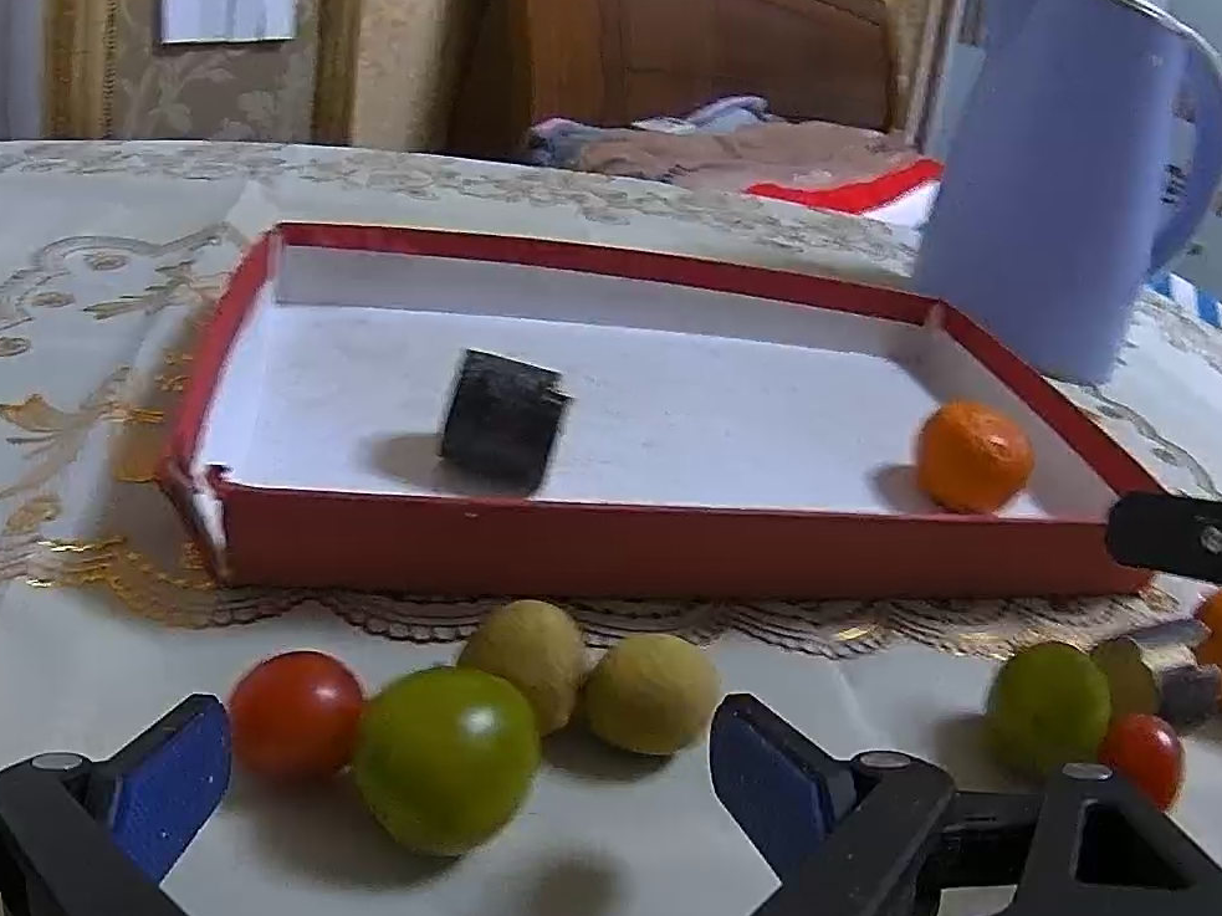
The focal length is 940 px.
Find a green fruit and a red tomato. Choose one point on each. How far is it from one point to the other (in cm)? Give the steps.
Green fruit: pixel (443, 767), depth: about 15.3 cm
Red tomato: pixel (297, 705), depth: about 16.3 cm
Gap in the image plane: about 2.8 cm
Depth gap = 16.3 - 15.3 = 1.0 cm
Total distance = sqrt(gap in the image plane^2 + depth gap^2) = sqrt(2.8^2 + 1.0^2) = 3.0 cm
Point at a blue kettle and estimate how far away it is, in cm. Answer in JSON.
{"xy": [1051, 223], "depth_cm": 43.1}
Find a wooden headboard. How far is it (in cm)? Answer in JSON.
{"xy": [622, 10], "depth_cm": 132.0}
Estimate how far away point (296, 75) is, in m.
1.011
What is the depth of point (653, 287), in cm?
38.7
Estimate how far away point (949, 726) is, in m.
0.206
